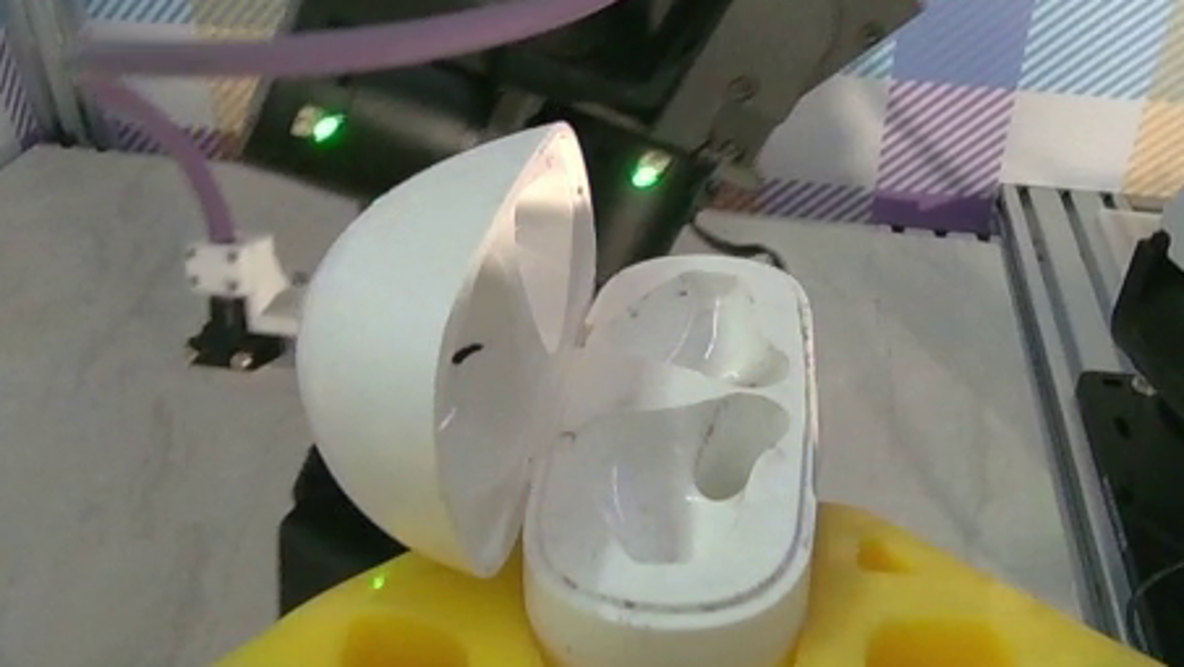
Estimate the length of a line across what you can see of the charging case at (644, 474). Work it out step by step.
True span ~ 4.3 cm
Edge pixels: (400, 187), (790, 645)
Span in the image = sqrt((790 - 400)**2 + (645 - 187)**2) = 602 px
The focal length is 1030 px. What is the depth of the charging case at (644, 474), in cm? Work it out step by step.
Distance = focal length * true span / span in the image = 1030 * 4.3 / 602 = 7.4 cm
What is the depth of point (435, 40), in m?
0.228
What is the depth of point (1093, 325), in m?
0.612
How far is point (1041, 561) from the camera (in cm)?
46.3
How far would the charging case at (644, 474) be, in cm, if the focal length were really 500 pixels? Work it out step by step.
Distance = focal length * true span / span in the image = 500 * 4.3 / 602 = 3.6 cm
